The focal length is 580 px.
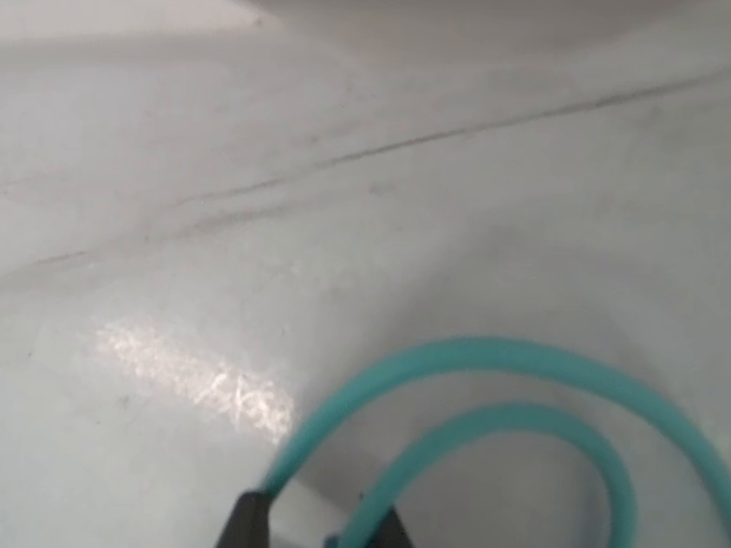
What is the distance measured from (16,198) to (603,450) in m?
0.11

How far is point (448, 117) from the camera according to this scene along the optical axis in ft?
0.30

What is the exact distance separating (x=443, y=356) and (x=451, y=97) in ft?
0.13

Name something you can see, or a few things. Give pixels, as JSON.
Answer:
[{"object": "teal cable", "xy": [537, 415]}]

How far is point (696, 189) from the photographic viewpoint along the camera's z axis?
0.09 meters

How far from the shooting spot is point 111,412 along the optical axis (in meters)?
0.11

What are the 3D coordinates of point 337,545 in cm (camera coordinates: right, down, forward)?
(-0.5, 3.6, 8.9)

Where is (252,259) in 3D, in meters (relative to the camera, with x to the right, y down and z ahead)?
(-0.020, -0.003, 0.102)

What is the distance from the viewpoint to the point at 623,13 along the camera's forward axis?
0.278 feet

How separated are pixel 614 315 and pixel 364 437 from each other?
4.6 cm

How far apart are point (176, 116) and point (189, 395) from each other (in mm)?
49

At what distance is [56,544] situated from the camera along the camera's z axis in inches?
4.84

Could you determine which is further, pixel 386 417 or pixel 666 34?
pixel 386 417

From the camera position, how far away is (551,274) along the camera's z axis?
0.10 meters

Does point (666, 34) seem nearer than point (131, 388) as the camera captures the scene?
Yes

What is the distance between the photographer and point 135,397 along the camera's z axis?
11.2 cm

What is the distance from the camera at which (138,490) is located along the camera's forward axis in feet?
0.38
